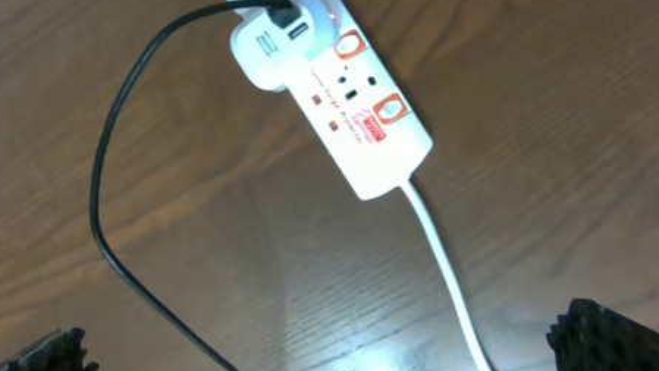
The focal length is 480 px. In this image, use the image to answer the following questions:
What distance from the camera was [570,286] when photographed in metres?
0.353

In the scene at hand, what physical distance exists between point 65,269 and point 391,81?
1.060 ft

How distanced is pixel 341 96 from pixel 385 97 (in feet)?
0.101

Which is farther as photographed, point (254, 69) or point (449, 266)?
point (449, 266)

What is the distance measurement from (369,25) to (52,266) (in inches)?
13.46

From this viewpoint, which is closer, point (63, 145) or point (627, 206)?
point (627, 206)

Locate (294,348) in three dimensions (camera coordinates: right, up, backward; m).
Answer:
(-0.029, -0.132, -0.386)

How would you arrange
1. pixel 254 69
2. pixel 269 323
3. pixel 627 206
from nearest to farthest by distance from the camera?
pixel 254 69 → pixel 627 206 → pixel 269 323

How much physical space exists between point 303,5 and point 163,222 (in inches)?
8.28

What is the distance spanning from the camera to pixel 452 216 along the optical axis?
0.360 metres

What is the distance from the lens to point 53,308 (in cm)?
41.5

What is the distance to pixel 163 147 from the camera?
0.386 meters

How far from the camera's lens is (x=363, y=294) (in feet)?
1.226

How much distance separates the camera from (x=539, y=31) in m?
0.342

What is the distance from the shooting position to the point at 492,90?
349 mm

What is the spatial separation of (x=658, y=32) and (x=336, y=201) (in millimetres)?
248

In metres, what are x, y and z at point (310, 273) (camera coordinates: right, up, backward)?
(-0.016, -0.070, -0.378)

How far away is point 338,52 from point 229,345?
0.825ft

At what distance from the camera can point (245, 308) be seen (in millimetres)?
389

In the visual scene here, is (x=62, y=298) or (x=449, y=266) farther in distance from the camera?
(x=62, y=298)

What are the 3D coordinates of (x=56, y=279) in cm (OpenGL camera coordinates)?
(-24.5, -8.4, -41.2)

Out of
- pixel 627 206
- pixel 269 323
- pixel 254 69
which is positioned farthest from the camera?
pixel 269 323

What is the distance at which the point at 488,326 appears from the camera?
0.363 meters
